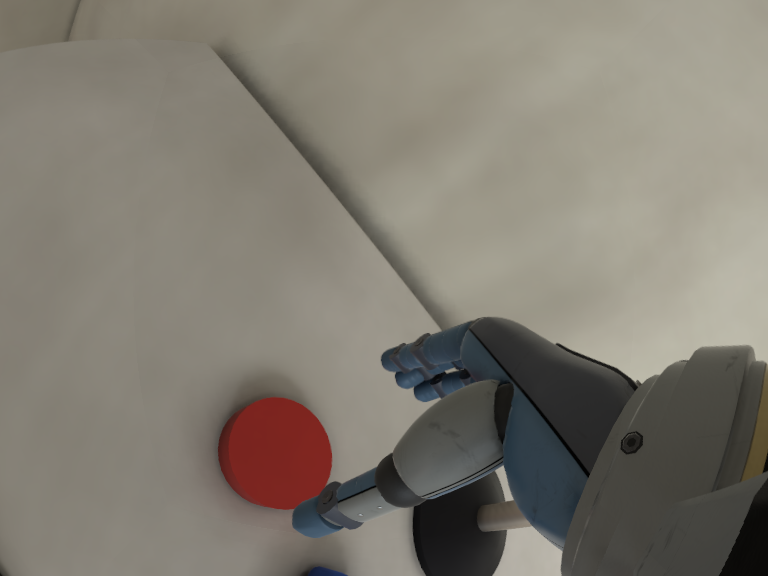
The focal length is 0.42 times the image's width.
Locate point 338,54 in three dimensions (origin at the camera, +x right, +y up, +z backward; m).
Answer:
(-0.068, 0.347, -0.383)

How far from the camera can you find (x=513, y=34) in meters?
0.29

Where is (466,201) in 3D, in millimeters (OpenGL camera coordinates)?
(114, 120, -422)

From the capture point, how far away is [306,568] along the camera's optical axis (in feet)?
0.57

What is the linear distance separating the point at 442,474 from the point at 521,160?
0.40m

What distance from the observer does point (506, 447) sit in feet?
0.21

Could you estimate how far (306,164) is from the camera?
43.9cm

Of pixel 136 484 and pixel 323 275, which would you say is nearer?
pixel 136 484

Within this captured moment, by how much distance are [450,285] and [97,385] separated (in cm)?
45.7

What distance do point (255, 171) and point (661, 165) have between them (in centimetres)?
52.9

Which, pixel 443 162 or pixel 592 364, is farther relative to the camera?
pixel 443 162

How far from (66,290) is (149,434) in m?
0.12

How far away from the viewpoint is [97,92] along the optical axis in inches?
8.17

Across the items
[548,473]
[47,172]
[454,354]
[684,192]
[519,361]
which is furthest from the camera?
[684,192]

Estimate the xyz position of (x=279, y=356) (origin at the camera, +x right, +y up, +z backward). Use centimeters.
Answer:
(-9.2, -6.0, -26.5)

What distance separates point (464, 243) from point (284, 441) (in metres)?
0.36

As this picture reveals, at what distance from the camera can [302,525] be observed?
91mm

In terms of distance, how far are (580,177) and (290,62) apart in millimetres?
468

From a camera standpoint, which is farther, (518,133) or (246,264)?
(518,133)

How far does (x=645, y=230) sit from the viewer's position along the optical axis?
0.33 m

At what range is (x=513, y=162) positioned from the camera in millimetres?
373

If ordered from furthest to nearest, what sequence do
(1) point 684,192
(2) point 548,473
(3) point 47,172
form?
(1) point 684,192, (3) point 47,172, (2) point 548,473

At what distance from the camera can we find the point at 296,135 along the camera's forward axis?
0.47m
